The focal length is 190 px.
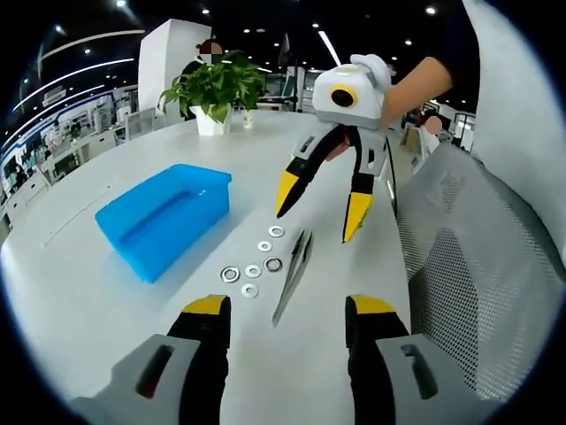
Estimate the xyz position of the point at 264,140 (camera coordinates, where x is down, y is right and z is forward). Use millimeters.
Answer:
(-251, -74, 599)

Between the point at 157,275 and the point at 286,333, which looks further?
the point at 157,275

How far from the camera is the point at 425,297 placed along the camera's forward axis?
6.28 inches

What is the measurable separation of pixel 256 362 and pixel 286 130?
2.681 ft

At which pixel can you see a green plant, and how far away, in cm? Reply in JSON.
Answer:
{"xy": [213, 88], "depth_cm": 48.2}

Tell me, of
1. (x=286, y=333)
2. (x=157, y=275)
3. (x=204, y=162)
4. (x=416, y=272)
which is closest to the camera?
(x=286, y=333)

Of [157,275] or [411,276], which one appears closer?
[157,275]

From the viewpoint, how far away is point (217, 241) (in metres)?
0.21

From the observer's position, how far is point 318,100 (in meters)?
0.17

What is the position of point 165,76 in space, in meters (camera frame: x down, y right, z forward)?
(-2.110, -1.855, 1.816)

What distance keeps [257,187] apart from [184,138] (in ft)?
1.75

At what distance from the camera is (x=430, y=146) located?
1.44 m

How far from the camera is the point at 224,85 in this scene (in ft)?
1.59

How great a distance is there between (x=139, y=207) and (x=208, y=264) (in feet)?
0.48

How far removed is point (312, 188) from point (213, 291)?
244 mm

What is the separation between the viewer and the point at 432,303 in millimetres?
144

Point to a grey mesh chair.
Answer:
(460, 249)

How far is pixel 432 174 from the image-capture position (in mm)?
242

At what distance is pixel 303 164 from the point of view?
7.75 inches
